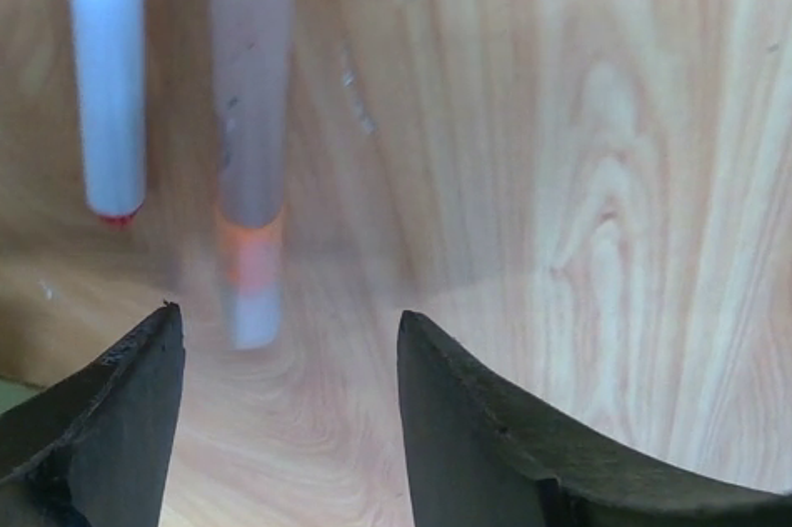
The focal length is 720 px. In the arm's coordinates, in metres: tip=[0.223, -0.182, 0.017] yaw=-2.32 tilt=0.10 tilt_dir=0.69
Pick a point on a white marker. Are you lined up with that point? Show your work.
White marker: pixel (109, 12)
Spot straight below the gripper: (294, 286)
Offset right in the image ≈ -0.024 m
Offset up in the image ≈ 0.072 m
Image right, in the arm's axes = (cos(yaw), sin(yaw)) = (cos(-2.32), sin(-2.32)) = (-0.681, -0.732)
Image up, in the arm's axes = (-sin(yaw), cos(yaw)) = (0.732, -0.681)
Move = offset right * image right + offset up * image up = -0.024 * (-0.681, -0.732) + 0.072 * (0.732, -0.681) = (0.069, -0.031) m
Target = tip + move = (0.223, -0.182) + (0.069, -0.031) = (0.292, -0.213) m
Distance to move = sqrt(0.069^2 + (-0.031)^2) = 0.076 m
Lined up (within 0.02 m)? 0.076 >= 0.02, so no
